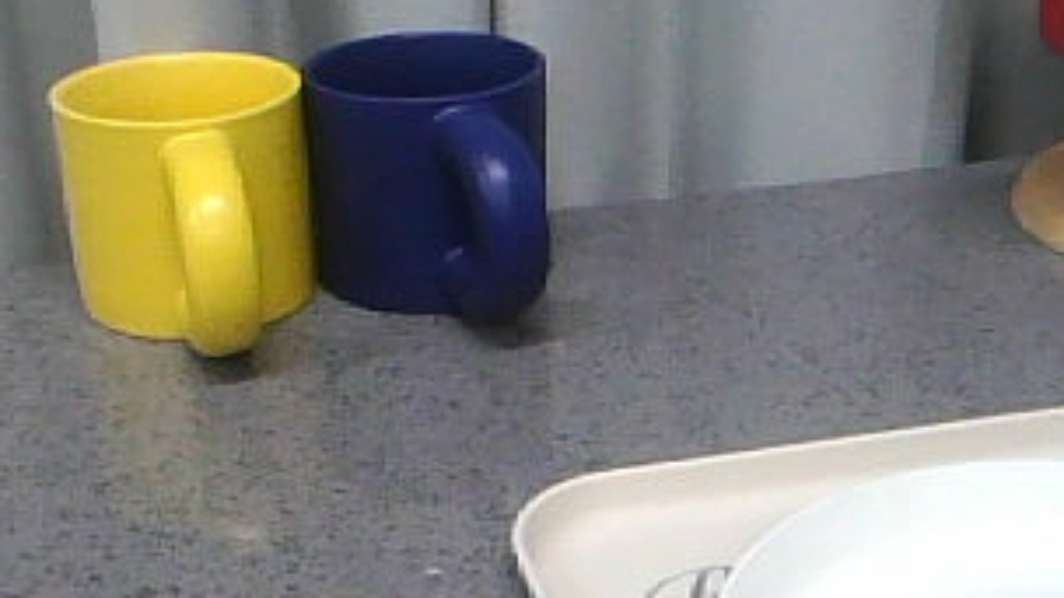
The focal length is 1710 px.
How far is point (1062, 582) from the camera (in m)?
0.445
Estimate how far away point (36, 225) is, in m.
0.688
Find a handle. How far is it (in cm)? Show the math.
Position in the image: (218, 243)
Endpoints: (200, 130), (227, 356)
Size in the image = √((227 − 200)² + (356 − 130)²) = 228 px
Actual size ≈ 7.5 cm
Distance = focal length × actual size / size in the image = 1710 × 7.5 / 228 = 56.2 cm
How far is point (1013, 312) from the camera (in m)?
0.598
